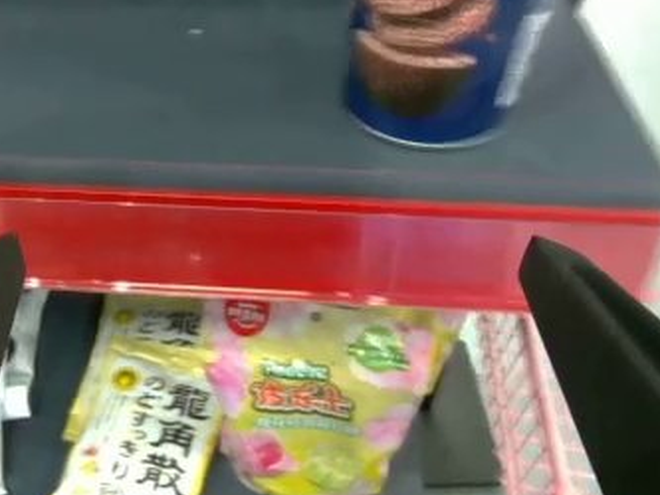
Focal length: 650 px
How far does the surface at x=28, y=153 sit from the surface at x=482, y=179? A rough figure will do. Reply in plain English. The direct distance between the surface at x=482, y=179 and the surface at x=28, y=153 works out to 6 inches.
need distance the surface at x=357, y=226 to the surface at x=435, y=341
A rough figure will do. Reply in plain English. The surface at x=357, y=226 and the surface at x=435, y=341 sit about 10 inches from each other.
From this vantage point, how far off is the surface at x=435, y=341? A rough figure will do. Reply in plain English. From where the picture was taken, the surface at x=435, y=341 is about 19 inches away.
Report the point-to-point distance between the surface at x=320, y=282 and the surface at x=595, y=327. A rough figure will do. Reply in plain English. distance from the surface at x=320, y=282 to the surface at x=595, y=327 is roughly 5 inches
